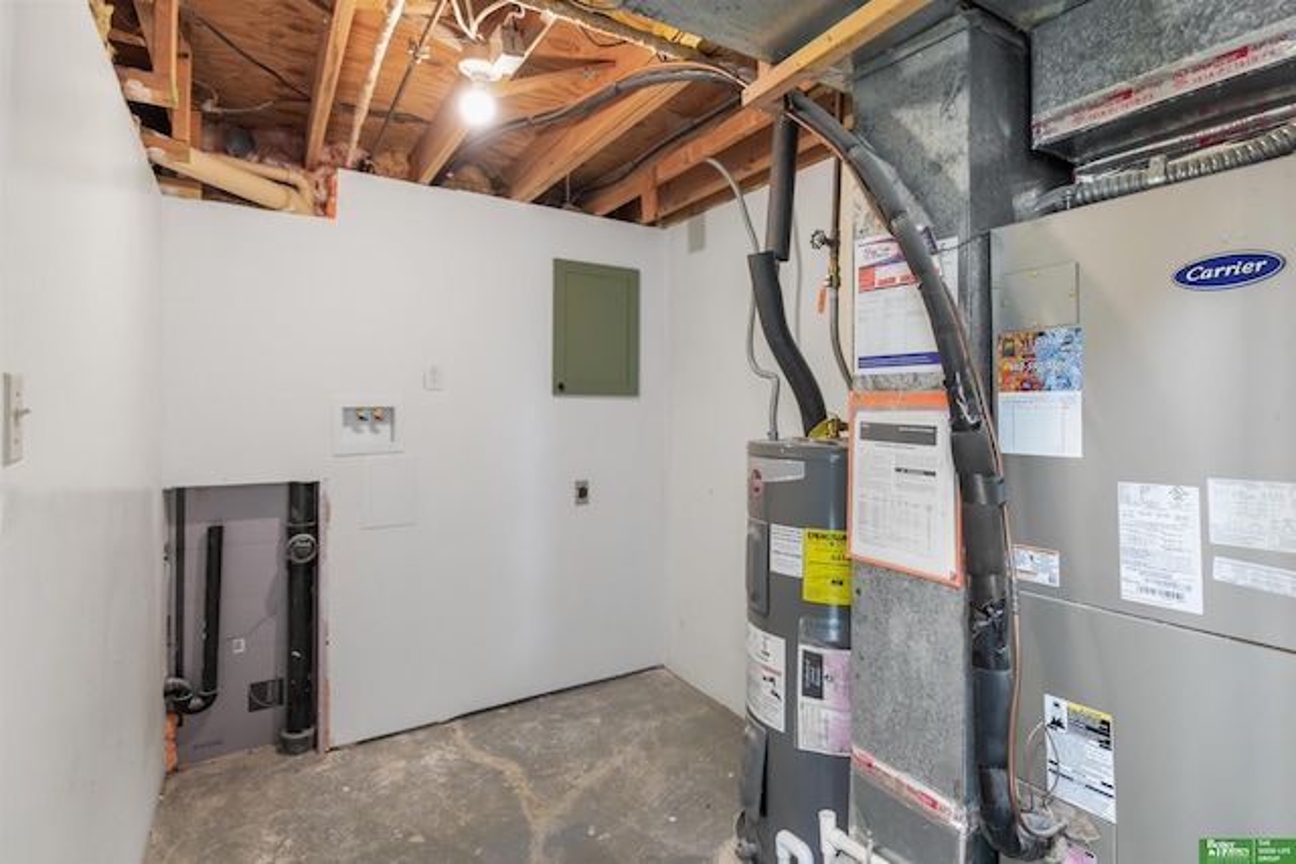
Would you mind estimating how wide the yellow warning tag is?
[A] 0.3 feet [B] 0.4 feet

B

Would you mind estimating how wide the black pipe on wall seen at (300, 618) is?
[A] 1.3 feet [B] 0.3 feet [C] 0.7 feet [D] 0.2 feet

B

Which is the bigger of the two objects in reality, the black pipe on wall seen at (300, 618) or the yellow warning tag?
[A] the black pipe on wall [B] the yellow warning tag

A

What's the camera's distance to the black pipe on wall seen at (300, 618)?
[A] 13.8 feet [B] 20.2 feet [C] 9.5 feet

C

